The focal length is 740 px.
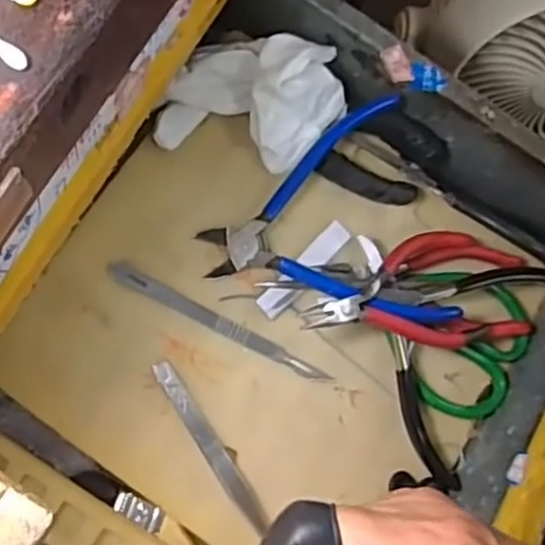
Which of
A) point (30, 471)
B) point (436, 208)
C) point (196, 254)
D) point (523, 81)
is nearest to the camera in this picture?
point (30, 471)

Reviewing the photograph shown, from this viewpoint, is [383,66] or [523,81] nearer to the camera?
[383,66]

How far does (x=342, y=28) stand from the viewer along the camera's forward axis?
1.430 ft

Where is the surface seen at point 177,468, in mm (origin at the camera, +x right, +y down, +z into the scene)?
(-53, 107, 405)

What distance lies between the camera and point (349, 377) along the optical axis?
0.45 metres

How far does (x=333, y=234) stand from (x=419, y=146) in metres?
0.08

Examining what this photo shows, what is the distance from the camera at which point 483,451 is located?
45.2 cm

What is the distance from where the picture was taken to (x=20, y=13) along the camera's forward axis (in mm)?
208

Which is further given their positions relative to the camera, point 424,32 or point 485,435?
point 424,32

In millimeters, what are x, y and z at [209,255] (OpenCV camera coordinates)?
(-37, -10, 427)

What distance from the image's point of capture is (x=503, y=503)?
40.9 centimetres

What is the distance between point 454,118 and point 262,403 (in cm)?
20.5

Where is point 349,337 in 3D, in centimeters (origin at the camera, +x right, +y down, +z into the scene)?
(4.3, 3.8, 45.0)

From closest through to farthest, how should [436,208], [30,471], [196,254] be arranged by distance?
[30,471]
[196,254]
[436,208]

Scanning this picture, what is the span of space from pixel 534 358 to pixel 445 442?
0.07 metres

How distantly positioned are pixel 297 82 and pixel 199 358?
0.534ft

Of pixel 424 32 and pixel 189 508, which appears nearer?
pixel 189 508

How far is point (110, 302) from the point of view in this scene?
0.41 m

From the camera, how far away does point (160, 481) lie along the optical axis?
0.41 metres

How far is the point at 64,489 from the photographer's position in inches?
15.32

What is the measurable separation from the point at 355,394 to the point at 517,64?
0.33 m

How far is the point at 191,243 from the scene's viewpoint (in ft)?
1.39
